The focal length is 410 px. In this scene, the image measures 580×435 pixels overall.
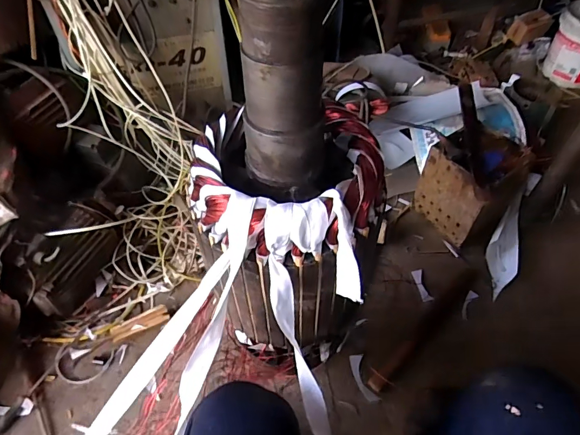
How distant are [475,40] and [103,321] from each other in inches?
68.42

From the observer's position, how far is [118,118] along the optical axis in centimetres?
111.0

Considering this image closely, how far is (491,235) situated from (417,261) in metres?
0.216

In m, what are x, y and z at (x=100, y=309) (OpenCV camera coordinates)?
(-0.457, 0.221, 0.982)

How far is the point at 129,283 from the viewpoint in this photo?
103.7cm

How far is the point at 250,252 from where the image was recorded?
42.3cm

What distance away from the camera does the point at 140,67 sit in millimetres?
1129

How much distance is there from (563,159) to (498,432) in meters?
0.768

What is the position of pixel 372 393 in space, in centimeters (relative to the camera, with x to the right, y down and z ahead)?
(17.5, 37.3, 86.2)

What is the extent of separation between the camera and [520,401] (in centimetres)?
40.0

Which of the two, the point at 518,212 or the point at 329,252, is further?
the point at 518,212

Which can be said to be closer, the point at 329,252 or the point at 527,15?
the point at 329,252

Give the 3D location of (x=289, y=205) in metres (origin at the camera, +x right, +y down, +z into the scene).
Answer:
(0.000, -0.011, 0.393)

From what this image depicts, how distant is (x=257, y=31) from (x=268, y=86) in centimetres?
4.7

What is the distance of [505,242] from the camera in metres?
1.109

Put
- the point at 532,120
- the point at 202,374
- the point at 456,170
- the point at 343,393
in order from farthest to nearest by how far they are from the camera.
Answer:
1. the point at 532,120
2. the point at 456,170
3. the point at 343,393
4. the point at 202,374

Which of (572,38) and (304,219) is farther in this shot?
(572,38)

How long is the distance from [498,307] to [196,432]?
0.827m

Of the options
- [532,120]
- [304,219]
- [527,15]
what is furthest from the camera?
[527,15]

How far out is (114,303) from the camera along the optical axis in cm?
99.9

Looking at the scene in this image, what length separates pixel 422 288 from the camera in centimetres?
103.3

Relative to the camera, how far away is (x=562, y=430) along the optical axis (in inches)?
14.70

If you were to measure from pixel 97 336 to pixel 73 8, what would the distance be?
0.747 metres
